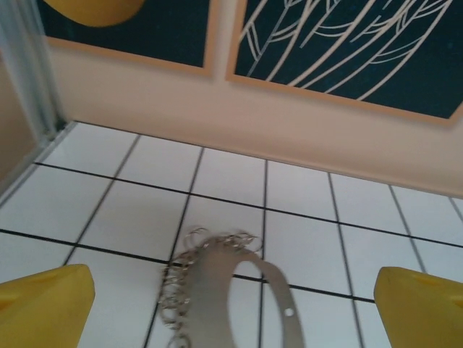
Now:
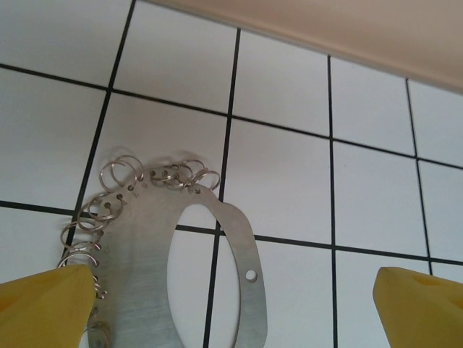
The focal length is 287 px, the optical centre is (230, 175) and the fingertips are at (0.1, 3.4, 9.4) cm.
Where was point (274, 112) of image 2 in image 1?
[295, 206]
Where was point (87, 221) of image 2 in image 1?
[176, 267]
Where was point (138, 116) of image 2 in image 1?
[207, 207]
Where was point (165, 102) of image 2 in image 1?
[223, 200]
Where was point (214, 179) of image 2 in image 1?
[258, 246]
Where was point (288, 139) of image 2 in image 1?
[307, 222]
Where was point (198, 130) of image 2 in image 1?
[245, 216]
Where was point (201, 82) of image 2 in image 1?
[245, 189]
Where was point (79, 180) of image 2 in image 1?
[171, 242]
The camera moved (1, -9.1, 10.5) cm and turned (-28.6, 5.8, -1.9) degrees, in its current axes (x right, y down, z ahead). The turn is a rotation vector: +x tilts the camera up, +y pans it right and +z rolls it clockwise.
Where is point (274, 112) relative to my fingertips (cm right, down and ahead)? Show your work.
Match in image 1: (295, 206)
Lens distortion: small
Without the rotation = (295, 206) rotated by (28.6, -5.8, 1.9) degrees = (269, 59)
Parallax in y = 59 - 112 = -53 px
Pixels from centre = 59 - 175 = -116 px
Depth = (focal length * move down - pixels from centre * move ahead) / parallax = (287 * (-9.1) - (-116) * 10.5) / (-53) = (-2611.7 - (-1218)) / (-53) = -1393.7 / (-53) = 26.3 cm
Right of the camera = (x - centre x) * depth / focal length = (274 - 230) * 26.3 / 287 = 4.0 cm
Down from the camera = (y - centre y) * depth / focal length = (112 - 175) * 26.3 / 287 = -5.8 cm
Offset = (right, down, depth) - fingertips = (4.0, -5.8, 26.3) - (0.1, 3.4, 9.4) = (3.9, -9.2, 16.9) cm
Between the fingers? no
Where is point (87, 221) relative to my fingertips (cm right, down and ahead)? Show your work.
Match in image 1: (176, 267)
Lens distortion: small
Without the rotation = (176, 267) rotated by (28.6, -5.8, 1.9) degrees = (146, 118)
Parallax in y = 118 - 221 = -103 px
Pixels from centre = 118 - 175 = -57 px
Depth = (focal length * move down - pixels from centre * move ahead) / parallax = (287 * (-9.1) - (-57) * 10.5) / (-103) = (-2611.7 - (-598.5)) / (-103) = -2013.2 / (-103) = 19.5 cm
Right of the camera = (x - centre x) * depth / focal length = (87 - 230) * 19.5 / 287 = -9.7 cm
Down from the camera = (y - centre y) * depth / focal length = (221 - 175) * 19.5 / 287 = 3.1 cm
Offset = (right, down, depth) - fingertips = (-9.7, 3.1, 19.5) - (0.1, 3.4, 9.4) = (-9.8, -0.3, 10.1) cm
Between the fingers? no
